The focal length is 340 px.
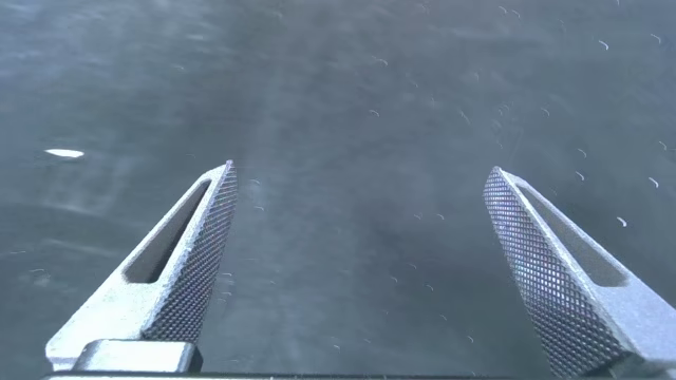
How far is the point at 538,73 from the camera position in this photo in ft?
0.890

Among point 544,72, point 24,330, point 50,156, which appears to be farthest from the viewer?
point 544,72

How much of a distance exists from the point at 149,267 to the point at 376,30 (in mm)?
277

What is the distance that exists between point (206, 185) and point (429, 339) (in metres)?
0.157

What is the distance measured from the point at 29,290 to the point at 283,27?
0.270 meters

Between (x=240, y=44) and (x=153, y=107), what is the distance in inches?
3.56

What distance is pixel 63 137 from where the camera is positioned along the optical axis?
257 mm

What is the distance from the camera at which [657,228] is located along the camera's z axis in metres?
0.220

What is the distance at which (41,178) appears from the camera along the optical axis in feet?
0.796

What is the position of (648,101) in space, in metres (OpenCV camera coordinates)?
(0.236, -0.069, 0.256)

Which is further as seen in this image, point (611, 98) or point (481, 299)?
point (611, 98)

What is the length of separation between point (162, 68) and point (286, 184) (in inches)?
6.19

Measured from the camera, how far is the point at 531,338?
19.9 centimetres

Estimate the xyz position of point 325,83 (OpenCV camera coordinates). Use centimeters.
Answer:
(-0.8, -8.8, 27.5)

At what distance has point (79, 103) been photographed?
0.270 meters

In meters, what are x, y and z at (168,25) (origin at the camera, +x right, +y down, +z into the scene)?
(-0.151, -0.152, 0.307)

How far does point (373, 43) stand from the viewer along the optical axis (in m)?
0.291

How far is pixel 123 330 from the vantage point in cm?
7.0

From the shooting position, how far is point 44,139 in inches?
10.07

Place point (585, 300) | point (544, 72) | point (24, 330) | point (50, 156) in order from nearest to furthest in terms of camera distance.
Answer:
point (585, 300) → point (24, 330) → point (50, 156) → point (544, 72)

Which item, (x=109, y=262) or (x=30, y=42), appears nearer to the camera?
(x=109, y=262)

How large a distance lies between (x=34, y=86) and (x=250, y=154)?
0.194 metres

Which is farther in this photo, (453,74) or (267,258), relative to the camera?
(453,74)
